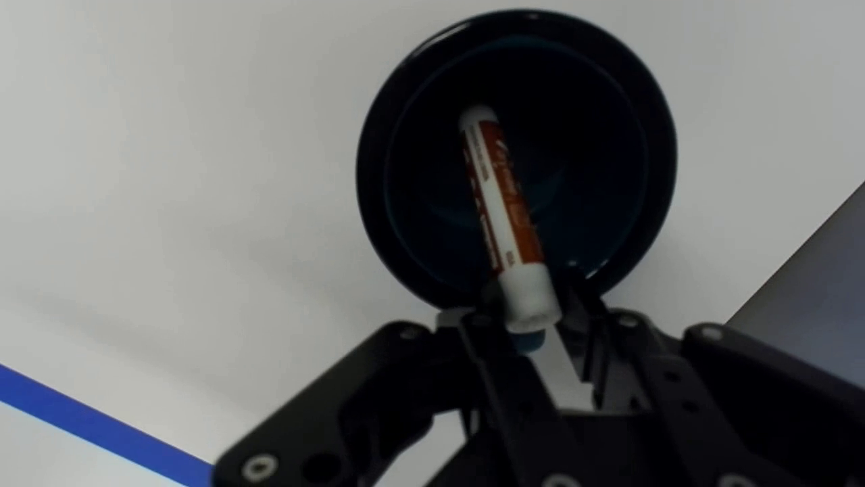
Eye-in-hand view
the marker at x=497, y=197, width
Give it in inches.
0.6
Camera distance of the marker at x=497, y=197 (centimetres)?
17.1
